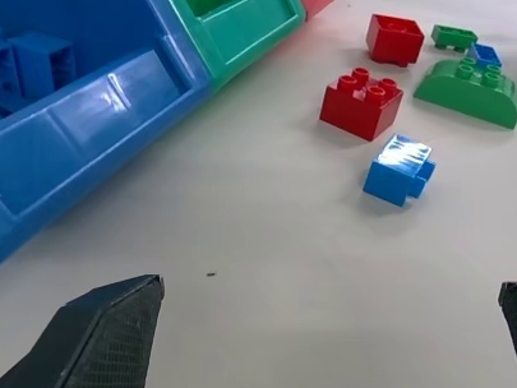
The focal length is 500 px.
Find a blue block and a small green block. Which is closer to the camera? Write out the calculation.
Blue block: pixel (401, 172), depth: about 20.6 cm
Small green block: pixel (483, 95), depth: about 29.0 cm
Depths: 20.6 < 29.0
Closer to the camera: blue block
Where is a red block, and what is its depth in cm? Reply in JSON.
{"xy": [395, 38], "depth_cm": 32.4}
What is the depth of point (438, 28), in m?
0.369
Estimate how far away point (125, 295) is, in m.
0.085
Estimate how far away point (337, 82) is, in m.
0.254
